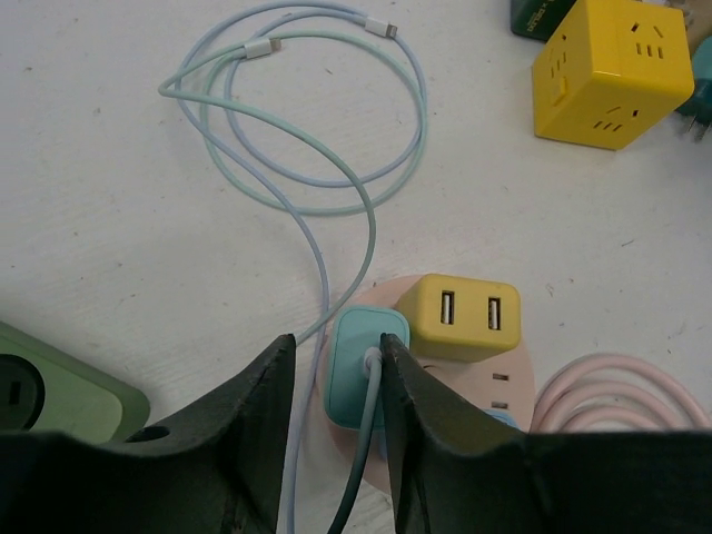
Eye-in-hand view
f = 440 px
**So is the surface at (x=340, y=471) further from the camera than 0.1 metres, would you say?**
Yes

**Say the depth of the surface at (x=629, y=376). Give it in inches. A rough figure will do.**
It's 9 inches away.

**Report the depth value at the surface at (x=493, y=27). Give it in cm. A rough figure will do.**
Its depth is about 29 centimetres.

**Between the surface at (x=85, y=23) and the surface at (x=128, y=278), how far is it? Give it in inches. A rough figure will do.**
Estimated: 6 inches.

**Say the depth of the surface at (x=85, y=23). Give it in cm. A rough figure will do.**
That's 25 centimetres.

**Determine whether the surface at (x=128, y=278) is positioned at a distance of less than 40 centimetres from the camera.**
Yes

